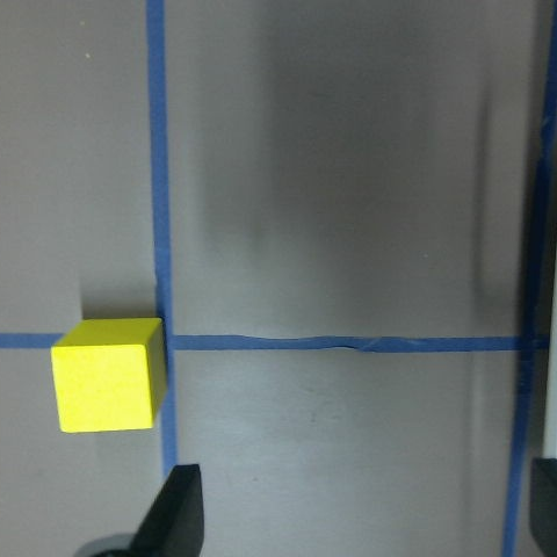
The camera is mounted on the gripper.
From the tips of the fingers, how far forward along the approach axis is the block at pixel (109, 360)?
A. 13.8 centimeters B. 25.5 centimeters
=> A
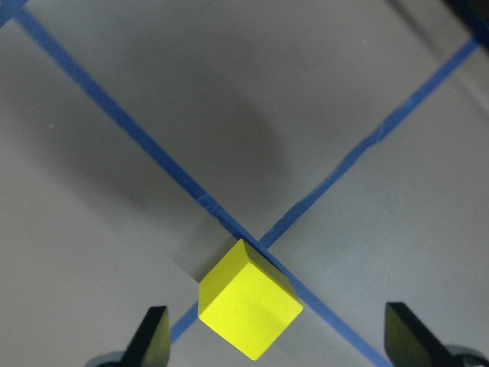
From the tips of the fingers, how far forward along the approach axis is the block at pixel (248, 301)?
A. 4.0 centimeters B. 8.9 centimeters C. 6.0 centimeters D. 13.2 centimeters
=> C
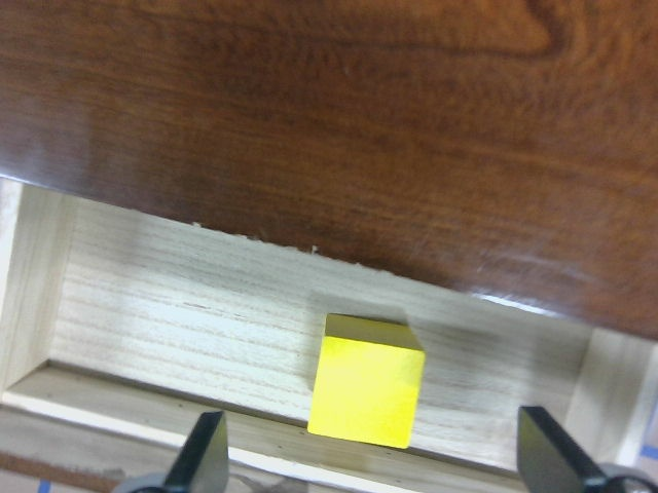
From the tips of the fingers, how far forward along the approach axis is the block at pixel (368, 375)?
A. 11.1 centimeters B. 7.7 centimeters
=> B
